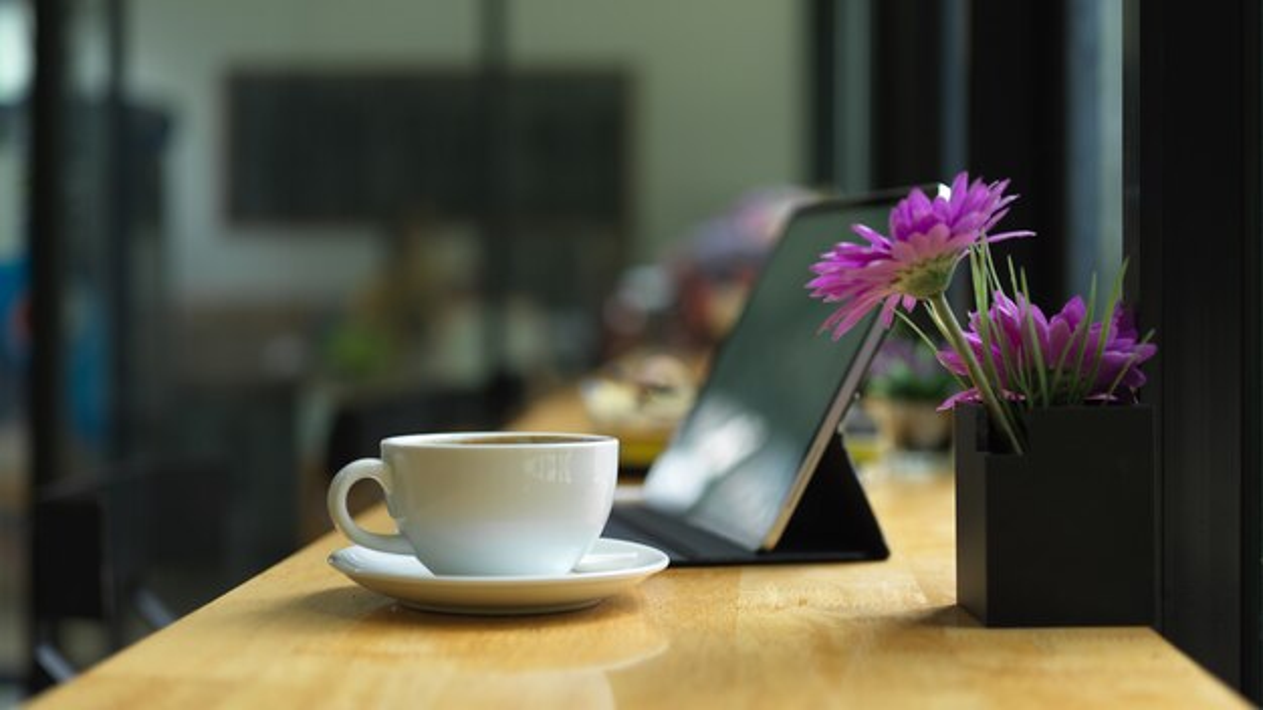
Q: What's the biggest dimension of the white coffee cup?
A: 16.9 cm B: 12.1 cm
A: B
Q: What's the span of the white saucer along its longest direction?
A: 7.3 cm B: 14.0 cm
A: B
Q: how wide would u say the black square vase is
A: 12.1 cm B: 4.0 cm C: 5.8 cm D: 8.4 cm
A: D
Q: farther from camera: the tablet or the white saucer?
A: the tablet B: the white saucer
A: A
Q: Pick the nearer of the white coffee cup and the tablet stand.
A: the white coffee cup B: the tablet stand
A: A
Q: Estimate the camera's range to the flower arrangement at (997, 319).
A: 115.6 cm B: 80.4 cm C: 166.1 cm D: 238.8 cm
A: A
